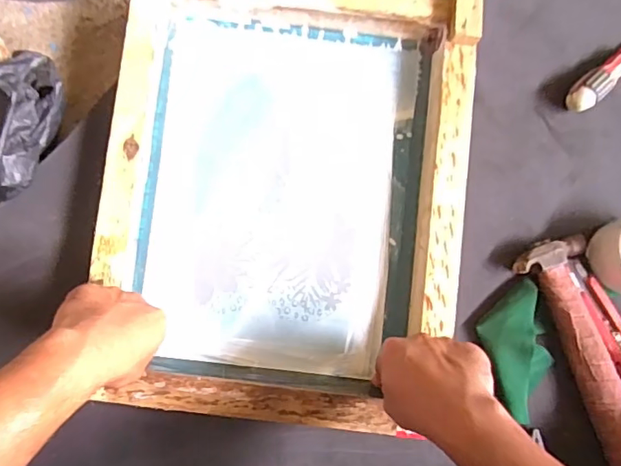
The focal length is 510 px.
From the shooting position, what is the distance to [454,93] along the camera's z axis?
23.28 inches

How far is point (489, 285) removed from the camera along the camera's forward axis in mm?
592

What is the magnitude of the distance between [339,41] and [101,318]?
0.42 metres

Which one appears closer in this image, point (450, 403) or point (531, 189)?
point (450, 403)

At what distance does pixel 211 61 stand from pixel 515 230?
0.39 metres

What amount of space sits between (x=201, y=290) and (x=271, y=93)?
0.24 metres

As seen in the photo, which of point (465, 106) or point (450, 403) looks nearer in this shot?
point (450, 403)

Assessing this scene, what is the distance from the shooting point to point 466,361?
0.44 metres

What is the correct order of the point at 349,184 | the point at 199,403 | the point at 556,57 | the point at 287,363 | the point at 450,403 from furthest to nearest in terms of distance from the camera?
the point at 556,57 → the point at 349,184 → the point at 287,363 → the point at 199,403 → the point at 450,403

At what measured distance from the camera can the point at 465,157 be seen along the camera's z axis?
573 mm

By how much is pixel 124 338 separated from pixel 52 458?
19.7 centimetres

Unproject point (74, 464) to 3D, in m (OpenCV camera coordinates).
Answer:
(-0.245, 0.241, 0.472)

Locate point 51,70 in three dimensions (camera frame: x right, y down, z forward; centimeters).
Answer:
(-26.7, -16.4, 51.6)

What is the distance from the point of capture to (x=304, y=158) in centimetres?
59.9

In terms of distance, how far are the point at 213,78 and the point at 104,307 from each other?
12.17 inches

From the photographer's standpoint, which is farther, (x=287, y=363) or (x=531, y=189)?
(x=531, y=189)

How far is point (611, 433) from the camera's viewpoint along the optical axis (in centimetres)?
54.5

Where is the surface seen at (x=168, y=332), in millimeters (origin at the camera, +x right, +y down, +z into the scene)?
(-155, 109, 526)

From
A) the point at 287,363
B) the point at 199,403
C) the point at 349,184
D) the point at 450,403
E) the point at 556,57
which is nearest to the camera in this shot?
the point at 450,403

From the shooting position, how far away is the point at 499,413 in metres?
0.40

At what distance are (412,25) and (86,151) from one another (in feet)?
1.24

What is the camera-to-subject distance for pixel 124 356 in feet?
1.27

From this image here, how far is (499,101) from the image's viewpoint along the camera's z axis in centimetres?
64.1
